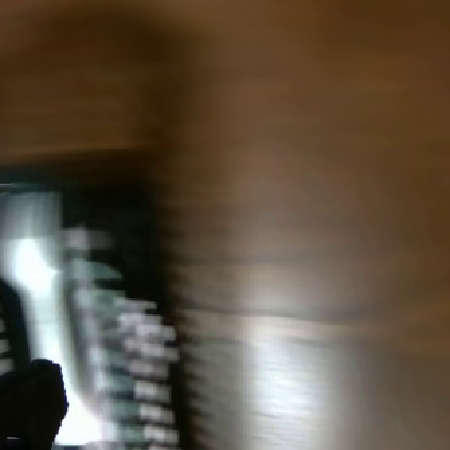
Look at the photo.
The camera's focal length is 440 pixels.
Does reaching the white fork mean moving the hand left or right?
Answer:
Left.
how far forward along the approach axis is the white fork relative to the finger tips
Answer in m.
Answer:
0.152 metres.
